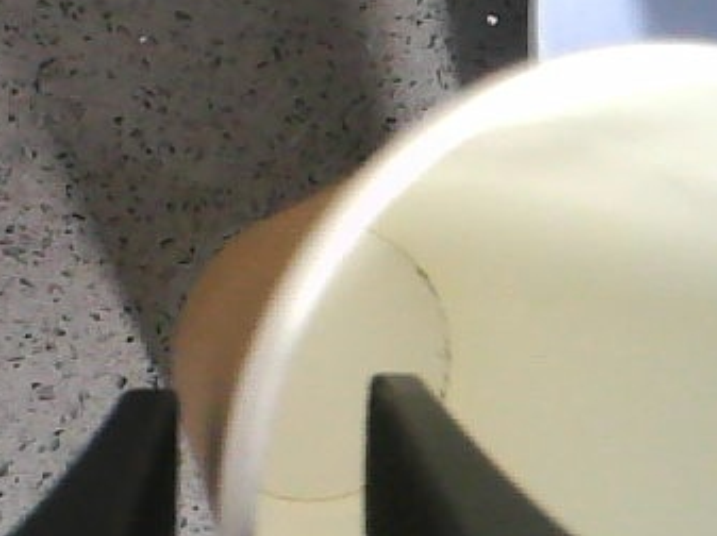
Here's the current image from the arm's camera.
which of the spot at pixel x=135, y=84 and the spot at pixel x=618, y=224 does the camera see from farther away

spot at pixel x=135, y=84

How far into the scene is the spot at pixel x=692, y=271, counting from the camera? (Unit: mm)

142

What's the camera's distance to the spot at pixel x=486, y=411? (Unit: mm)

198

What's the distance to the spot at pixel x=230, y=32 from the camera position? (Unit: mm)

221

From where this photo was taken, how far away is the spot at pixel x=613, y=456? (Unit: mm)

162

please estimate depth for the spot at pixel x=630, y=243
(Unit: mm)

149

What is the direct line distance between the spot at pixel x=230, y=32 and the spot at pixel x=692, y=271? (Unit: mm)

117

